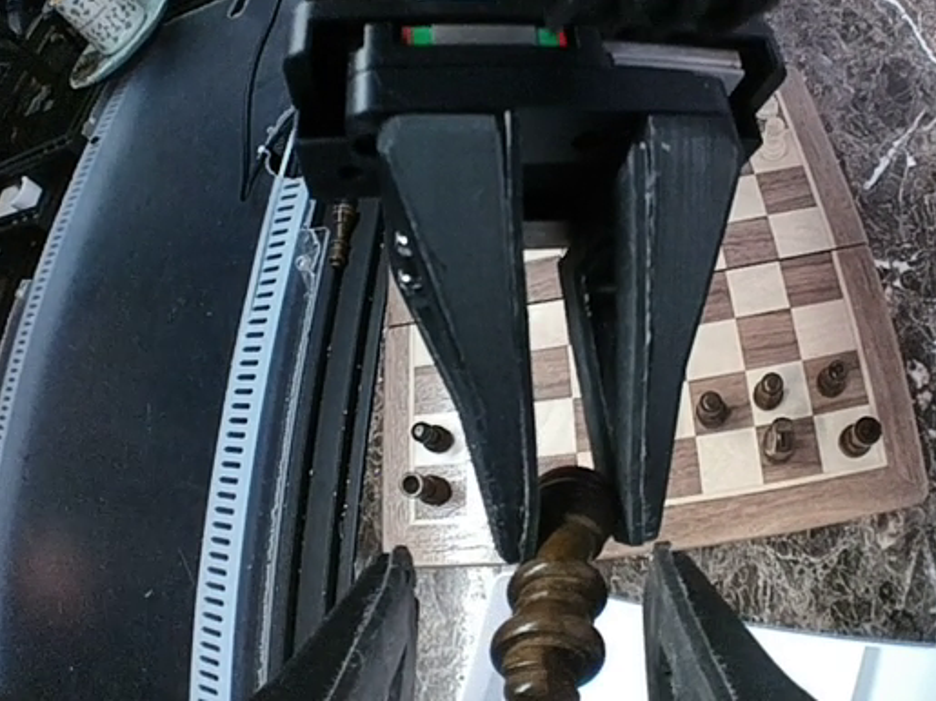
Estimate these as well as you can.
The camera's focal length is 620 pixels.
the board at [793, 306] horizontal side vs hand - Right.
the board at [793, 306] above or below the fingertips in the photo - Above.
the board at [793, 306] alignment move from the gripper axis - Right by 140 millimetres; down by 66 millimetres.
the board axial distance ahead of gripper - 211 millimetres.
